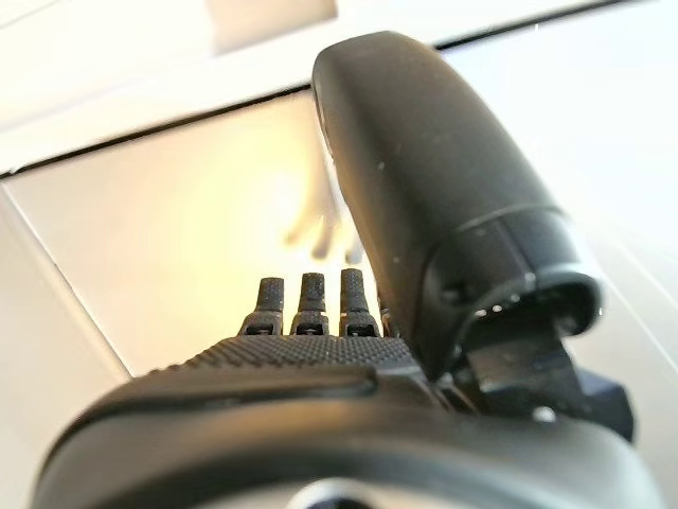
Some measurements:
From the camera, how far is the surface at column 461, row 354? Roughly 5.3 centimetres
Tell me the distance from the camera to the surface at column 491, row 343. Roughly 5.3 centimetres
